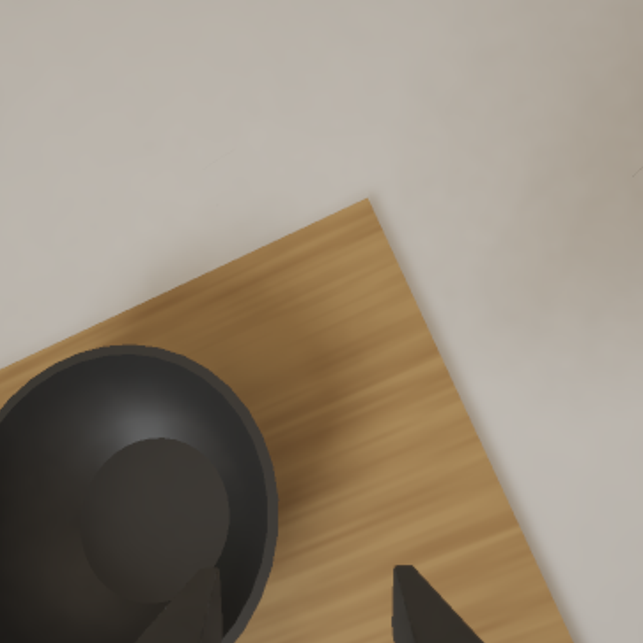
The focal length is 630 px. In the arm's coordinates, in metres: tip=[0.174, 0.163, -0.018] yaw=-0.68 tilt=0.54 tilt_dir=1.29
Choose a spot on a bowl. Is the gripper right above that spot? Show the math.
Bowl: at (108, 514)
Going straight down, the gripper lands at: (360, 573)
Offset right in the picture ≈ -0.082 m
Offset up in the picture ≈ 0.019 m
Picture right, in the arm's axes = (cos(yaw), sin(yaw)) = (cos(-0.68), sin(-0.68)) = (0.778, -0.629)
Picture up, in the arm's axes = (-sin(yaw), cos(yaw)) = (0.629, 0.778)
Move = offset right · picture right + offset up · picture up = -0.082 · (0.778, -0.629) + 0.019 · (0.629, 0.778) = (-0.052, 0.066) m
New position = tip + move = (0.174, 0.163) + (-0.052, 0.066) = (0.122, 0.229) m
Length of the move = √((-0.052)² + 0.066²) = 0.084 m
Lined up (within 0.02 m)? 0.084 ≥ 0.02, so no
